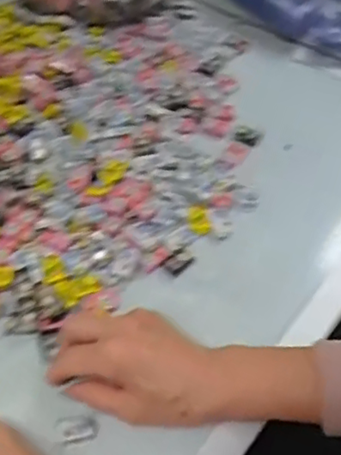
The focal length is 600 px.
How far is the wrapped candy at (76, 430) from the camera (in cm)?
42.8
